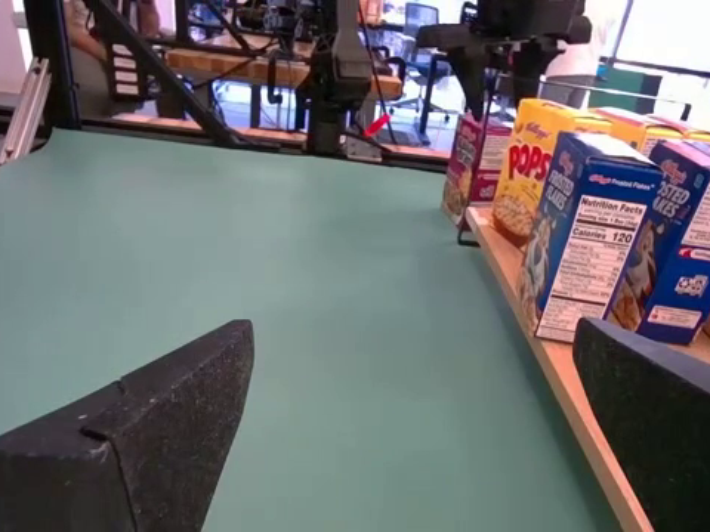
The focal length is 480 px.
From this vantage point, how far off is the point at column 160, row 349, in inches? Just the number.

13.2

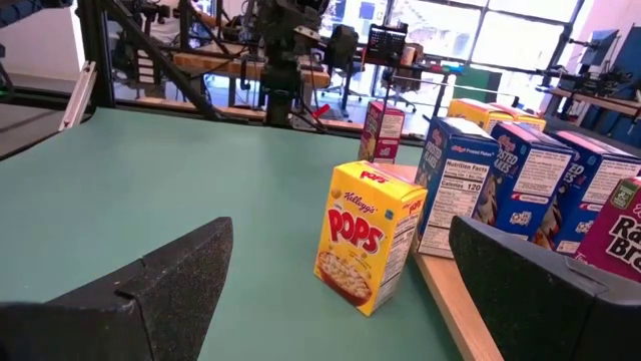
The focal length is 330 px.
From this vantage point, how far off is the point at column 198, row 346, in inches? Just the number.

3.4

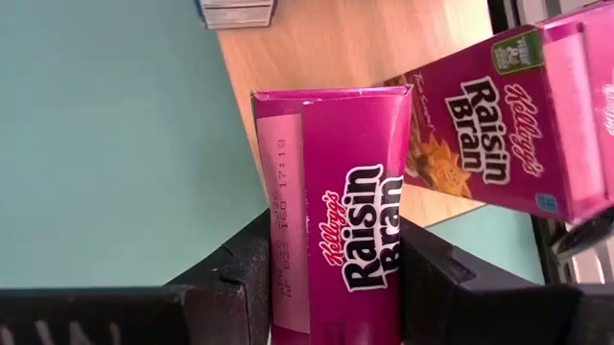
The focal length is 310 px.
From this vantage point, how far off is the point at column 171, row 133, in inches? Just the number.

9.6

